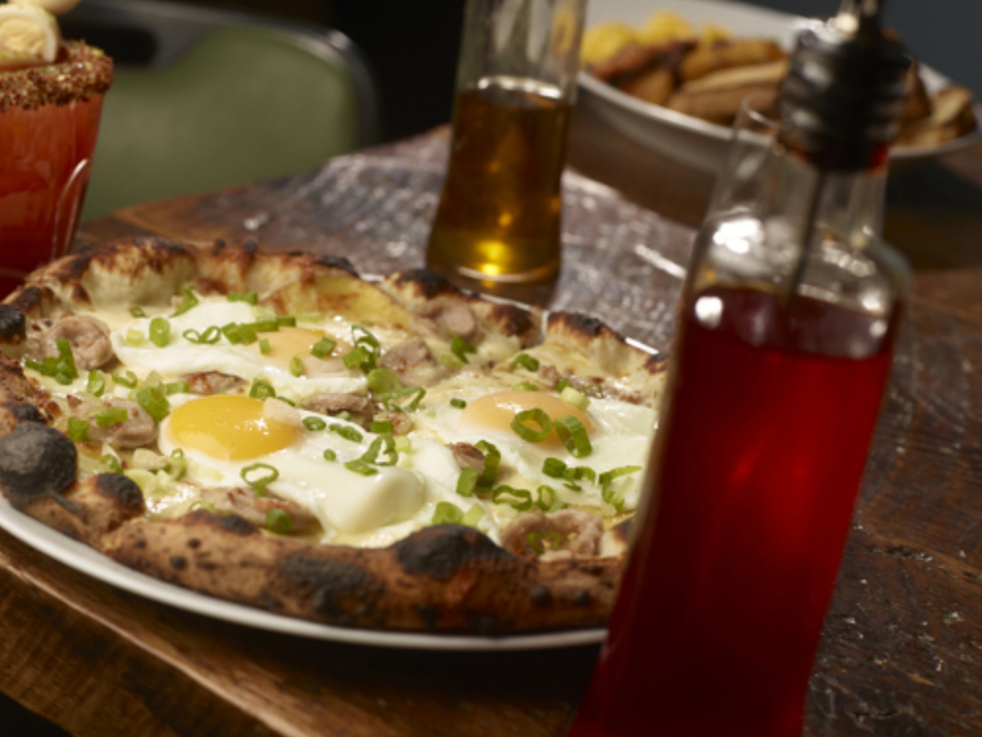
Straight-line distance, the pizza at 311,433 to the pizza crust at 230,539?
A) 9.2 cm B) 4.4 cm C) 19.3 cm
A)
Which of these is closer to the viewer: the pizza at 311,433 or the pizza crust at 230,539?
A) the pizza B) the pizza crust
B)
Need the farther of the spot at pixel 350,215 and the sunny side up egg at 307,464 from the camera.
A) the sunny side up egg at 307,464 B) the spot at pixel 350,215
B)
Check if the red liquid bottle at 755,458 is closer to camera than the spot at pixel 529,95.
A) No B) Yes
B)
